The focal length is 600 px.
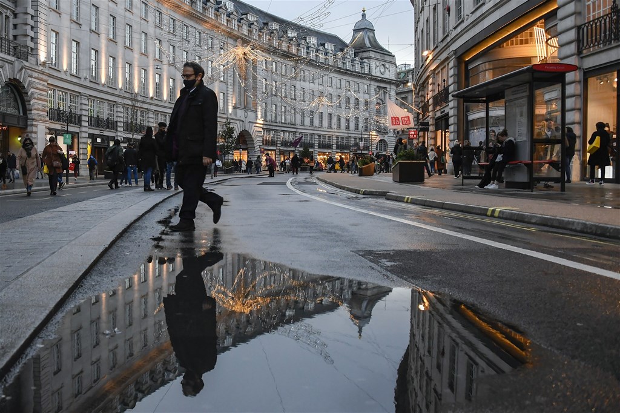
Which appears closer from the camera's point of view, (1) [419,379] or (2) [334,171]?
(1) [419,379]

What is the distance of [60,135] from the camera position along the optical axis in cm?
4031

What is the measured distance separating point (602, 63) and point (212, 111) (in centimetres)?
1572

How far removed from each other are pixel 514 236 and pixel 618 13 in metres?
14.5

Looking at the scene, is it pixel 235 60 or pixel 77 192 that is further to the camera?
pixel 235 60

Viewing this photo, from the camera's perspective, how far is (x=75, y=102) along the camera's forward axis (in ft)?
141

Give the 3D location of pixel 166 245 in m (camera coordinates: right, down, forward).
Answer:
(-1.54, 0.42, 6.46)

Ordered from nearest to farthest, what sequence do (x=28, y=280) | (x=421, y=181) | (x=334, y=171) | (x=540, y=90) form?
(x=28, y=280)
(x=540, y=90)
(x=421, y=181)
(x=334, y=171)

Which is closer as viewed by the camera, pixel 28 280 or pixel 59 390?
pixel 59 390

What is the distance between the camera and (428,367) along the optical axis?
269cm

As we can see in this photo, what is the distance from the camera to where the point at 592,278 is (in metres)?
4.53

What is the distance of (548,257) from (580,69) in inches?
654

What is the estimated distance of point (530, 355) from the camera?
2795 mm

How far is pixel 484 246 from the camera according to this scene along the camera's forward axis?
248 inches

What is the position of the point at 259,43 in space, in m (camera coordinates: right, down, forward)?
(-4.67, -15.01, 55.50)

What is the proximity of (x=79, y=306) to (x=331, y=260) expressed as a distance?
236 cm

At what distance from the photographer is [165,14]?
5575 cm

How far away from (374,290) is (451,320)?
896 mm

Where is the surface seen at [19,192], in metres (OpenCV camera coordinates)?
(-9.56, -0.45, 19.75)

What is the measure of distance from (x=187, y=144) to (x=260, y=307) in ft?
14.0

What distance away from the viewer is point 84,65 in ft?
143

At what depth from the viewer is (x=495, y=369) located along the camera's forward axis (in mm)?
2633

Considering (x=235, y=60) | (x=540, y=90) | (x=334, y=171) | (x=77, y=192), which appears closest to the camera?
(x=540, y=90)
